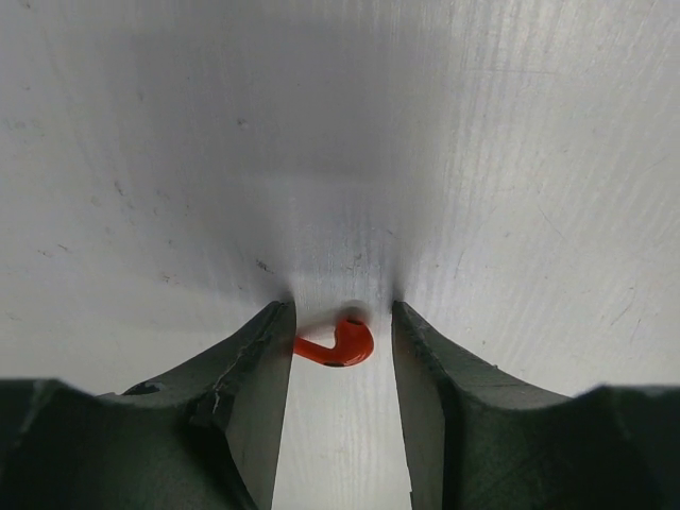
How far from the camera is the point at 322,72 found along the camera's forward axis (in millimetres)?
99

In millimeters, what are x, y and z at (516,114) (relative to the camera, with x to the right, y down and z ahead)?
(45, -37, 105)

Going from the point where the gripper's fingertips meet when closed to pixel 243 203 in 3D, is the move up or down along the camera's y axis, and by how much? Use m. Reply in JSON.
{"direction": "up", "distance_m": 0.035}

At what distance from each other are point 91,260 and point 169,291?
0.088 feet

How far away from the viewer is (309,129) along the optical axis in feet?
0.356

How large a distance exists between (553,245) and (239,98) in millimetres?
103

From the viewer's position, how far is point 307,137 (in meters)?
0.110

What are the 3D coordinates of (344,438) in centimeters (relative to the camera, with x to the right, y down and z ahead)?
(0.2, 9.1, 21.1)

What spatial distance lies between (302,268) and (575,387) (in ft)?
0.431

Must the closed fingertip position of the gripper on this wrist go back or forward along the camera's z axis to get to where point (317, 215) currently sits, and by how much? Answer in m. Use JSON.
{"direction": "back", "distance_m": 0.024}

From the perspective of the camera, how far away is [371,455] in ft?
0.728

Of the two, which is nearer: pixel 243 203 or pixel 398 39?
pixel 398 39

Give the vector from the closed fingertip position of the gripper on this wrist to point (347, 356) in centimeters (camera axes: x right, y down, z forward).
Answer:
(0.3, 1.7, 0.2)

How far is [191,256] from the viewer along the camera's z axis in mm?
137

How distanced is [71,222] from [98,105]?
0.043 m

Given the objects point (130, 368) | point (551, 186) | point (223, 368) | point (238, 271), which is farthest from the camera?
point (130, 368)

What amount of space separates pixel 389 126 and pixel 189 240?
0.235ft

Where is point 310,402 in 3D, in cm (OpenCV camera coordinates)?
(-1.4, 6.5, 19.0)

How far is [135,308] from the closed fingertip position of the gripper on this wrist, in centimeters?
7.6

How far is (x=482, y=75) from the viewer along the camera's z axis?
99mm

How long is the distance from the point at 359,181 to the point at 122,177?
0.068m

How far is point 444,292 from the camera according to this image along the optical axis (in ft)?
0.474

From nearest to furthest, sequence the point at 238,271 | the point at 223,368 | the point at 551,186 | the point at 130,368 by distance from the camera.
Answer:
1. the point at 223,368
2. the point at 551,186
3. the point at 238,271
4. the point at 130,368

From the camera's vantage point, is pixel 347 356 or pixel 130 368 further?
pixel 130 368

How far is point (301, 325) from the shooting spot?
0.157m

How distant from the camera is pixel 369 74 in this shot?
0.327ft
